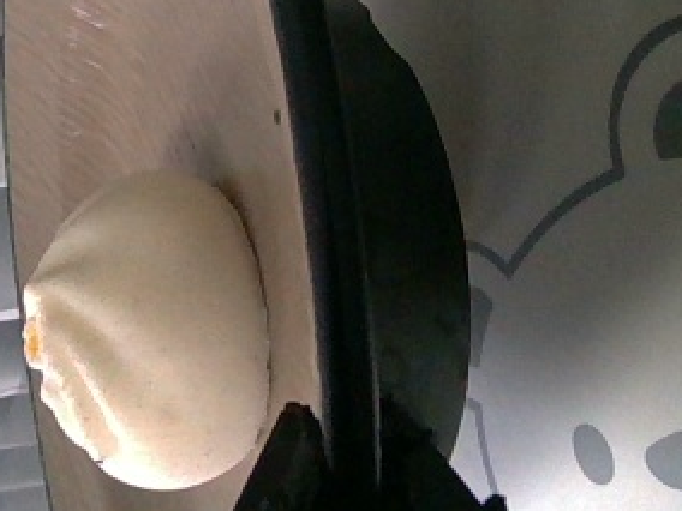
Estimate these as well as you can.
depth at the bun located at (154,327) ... 15.4 cm
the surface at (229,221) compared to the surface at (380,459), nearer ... the surface at (380,459)
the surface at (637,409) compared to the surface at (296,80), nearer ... the surface at (296,80)
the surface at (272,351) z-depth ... 16.2 cm
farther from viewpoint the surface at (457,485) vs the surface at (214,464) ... the surface at (214,464)
